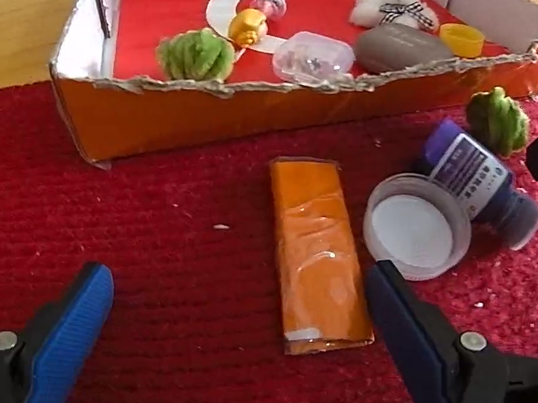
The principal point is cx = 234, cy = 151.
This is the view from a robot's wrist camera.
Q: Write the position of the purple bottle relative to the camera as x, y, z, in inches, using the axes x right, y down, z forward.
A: (3.4, 0.2, 4.5)
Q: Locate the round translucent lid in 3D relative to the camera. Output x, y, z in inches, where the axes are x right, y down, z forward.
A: (2.5, 1.0, 4.8)
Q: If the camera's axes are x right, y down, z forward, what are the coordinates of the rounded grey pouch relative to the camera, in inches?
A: (3.3, -2.4, 6.6)
